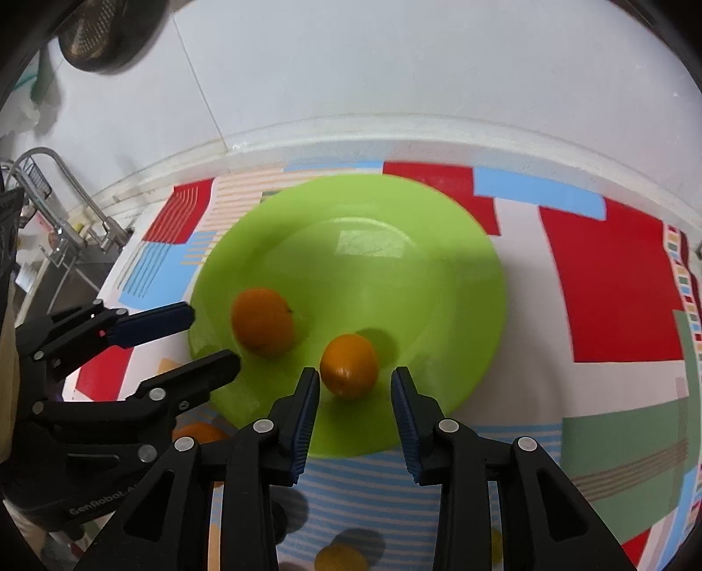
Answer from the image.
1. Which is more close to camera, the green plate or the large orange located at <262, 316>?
the large orange
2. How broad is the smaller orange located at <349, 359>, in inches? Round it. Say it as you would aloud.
one inch
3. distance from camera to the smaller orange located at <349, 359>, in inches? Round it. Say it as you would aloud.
five inches
